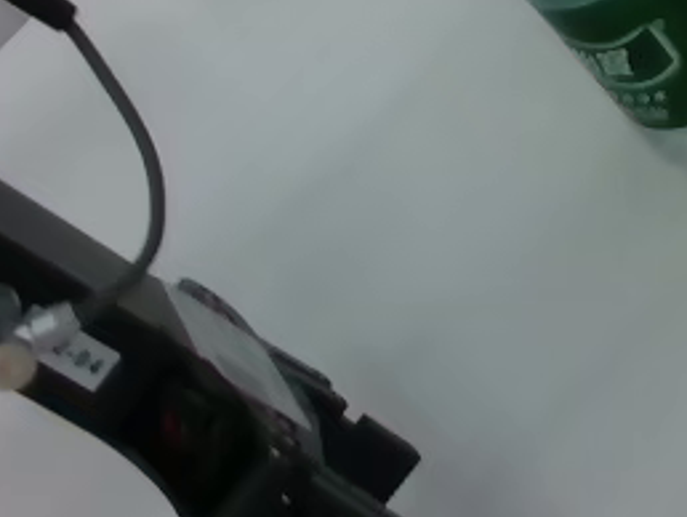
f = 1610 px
Question: Please report the distance between the lens and pixel (589, 107). Report lengths in cm. Round it. Write numbers in words.
Answer: Fifty-one centimetres.

Question: Depth to pixel (17, 177), please. Report lengths in cm. Round it. Write numbers in words.
Answer: Seventy-four centimetres.

Question: When you look at this picture and think about how far things are from the camera, which would you say is nearer, pixel (352, 323) or pixel (217, 169)?
Answer: Pixel (352, 323).

Question: How far does the camera sit from pixel (661, 134)? Report lengths in cm. Round it. Write numbers in words.
Answer: Forty-four centimetres.

Question: Compute the norm of the vector from pixel (589, 107) to pixel (382, 353). Report lengths in cm. Round it. Write numbers in words.
Answer: Ten centimetres.

Question: What is the true 3D distance from pixel (17, 177) to pixel (661, 134)? Report lengths in cm. Round it. Write numbers in words.
Answer: Thirty-eight centimetres.

